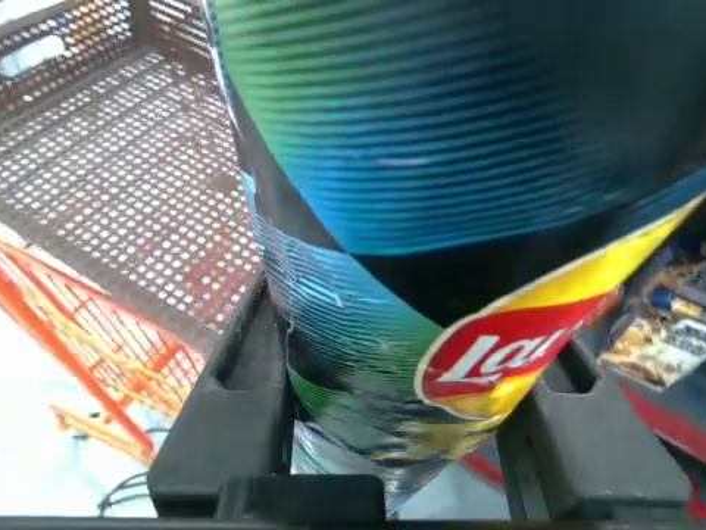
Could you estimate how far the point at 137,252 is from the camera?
1.419ft

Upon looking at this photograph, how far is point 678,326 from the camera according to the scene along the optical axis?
2.124 feet

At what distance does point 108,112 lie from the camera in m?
0.511

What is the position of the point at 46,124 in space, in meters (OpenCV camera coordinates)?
(-0.316, -0.145, 0.490)

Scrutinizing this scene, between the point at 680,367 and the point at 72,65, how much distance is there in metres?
0.886

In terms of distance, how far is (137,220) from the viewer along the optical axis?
1.477ft

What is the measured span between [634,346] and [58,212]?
75.3 cm

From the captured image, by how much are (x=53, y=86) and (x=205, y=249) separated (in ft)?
0.871

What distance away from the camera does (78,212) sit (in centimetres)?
44.3

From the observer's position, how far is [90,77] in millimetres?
529

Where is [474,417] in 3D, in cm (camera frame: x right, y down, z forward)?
(1.9, 2.4, 7.6)

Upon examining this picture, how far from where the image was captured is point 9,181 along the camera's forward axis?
0.448 metres

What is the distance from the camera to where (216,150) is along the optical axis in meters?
0.508

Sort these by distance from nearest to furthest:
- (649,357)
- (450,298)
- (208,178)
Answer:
(450,298), (208,178), (649,357)

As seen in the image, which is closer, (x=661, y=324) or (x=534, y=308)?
(x=534, y=308)

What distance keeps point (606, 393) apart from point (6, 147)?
56.3cm

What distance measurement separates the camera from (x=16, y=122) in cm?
48.5

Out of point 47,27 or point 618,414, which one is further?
point 47,27

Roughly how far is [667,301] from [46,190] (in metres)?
0.736

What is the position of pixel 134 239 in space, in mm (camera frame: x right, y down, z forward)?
(-200, -24, 439)

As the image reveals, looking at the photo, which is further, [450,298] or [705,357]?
[705,357]

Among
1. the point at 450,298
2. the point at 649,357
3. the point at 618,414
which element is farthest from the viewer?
the point at 649,357

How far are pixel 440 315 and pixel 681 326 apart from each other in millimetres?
736
